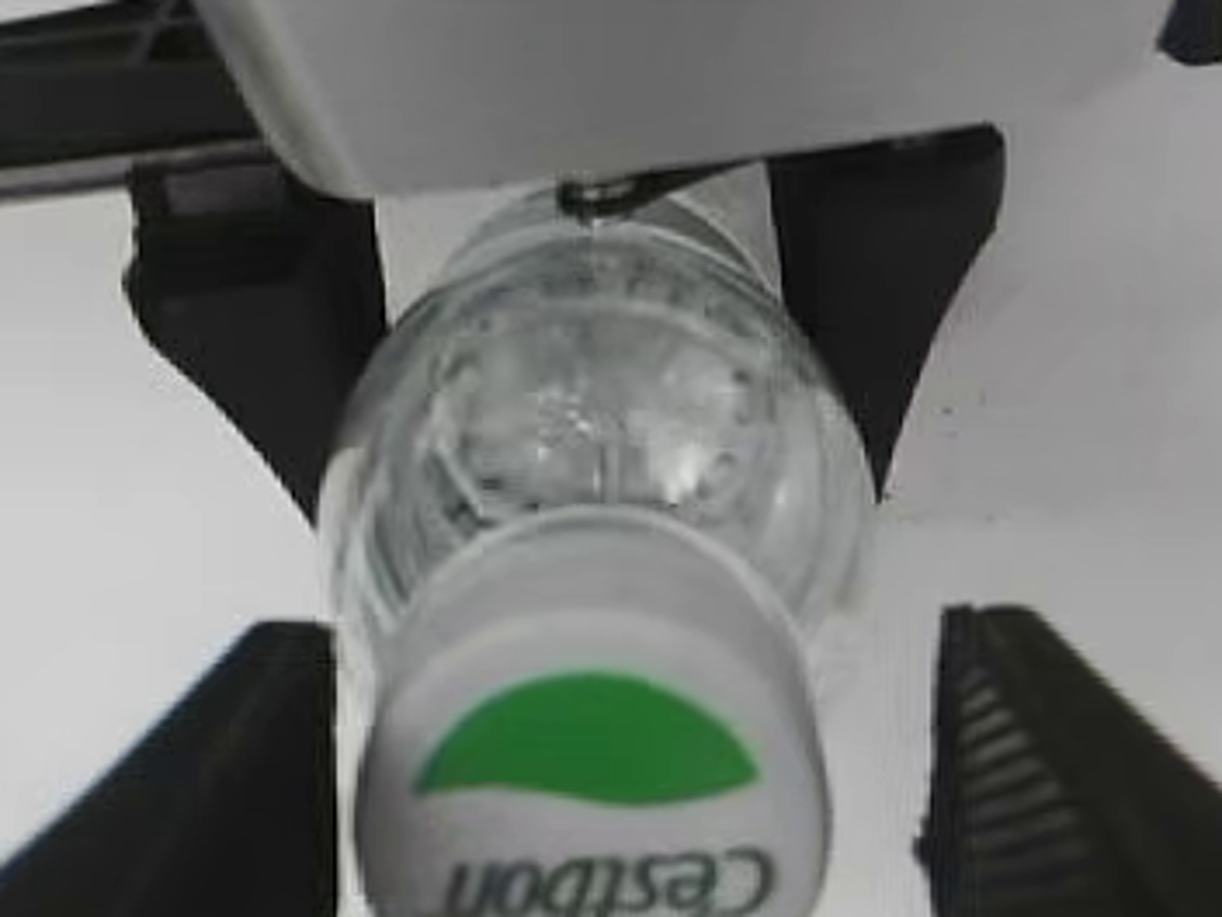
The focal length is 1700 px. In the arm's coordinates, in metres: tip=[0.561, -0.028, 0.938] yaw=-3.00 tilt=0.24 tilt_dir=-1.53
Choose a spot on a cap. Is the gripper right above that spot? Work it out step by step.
Cap: at (584, 814)
Spot straight below the gripper: (641, 741)
Offset right in the image ~ -0.005 m
Offset up in the image ~ 0.002 m
Image right, in the arm's axes = (cos(yaw), sin(yaw)) = (cos(-3.00), sin(-3.00)) = (-0.990, -0.141)
Image up, in the arm's axes = (-sin(yaw), cos(yaw)) = (0.141, -0.990)
Move = offset right * image right + offset up * image up = -0.005 * (-0.990, -0.141) + 0.002 * (0.141, -0.990) = (0.005, -0.001) m
New position = tip + move = (0.561, -0.028) + (0.005, -0.001) = (0.566, -0.029) m
Length of the move = sqrt(0.005**2 + (-0.001)**2) = 0.005 m
Lined up (within 0.02 m)? 0.005 < 0.02, so yes
